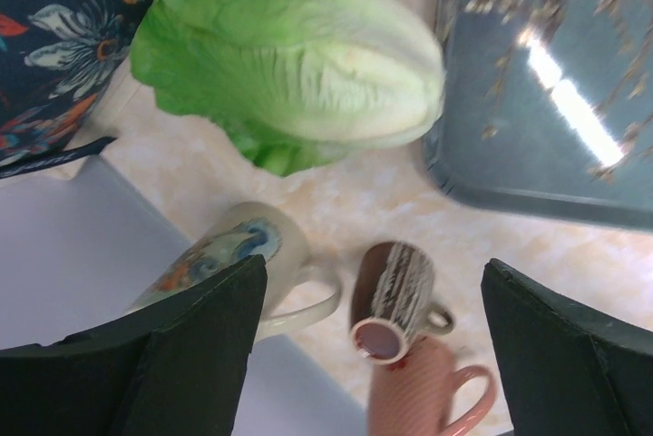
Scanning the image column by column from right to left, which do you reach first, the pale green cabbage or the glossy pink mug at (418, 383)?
the glossy pink mug
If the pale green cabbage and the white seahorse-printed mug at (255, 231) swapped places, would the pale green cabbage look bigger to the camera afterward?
no
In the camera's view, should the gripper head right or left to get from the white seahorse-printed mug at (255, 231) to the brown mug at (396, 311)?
right
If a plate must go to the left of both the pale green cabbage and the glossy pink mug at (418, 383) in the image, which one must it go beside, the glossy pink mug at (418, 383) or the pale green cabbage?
the pale green cabbage
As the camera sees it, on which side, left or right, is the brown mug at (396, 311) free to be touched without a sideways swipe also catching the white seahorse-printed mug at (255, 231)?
right
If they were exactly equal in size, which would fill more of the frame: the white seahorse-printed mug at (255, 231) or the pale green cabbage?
the pale green cabbage
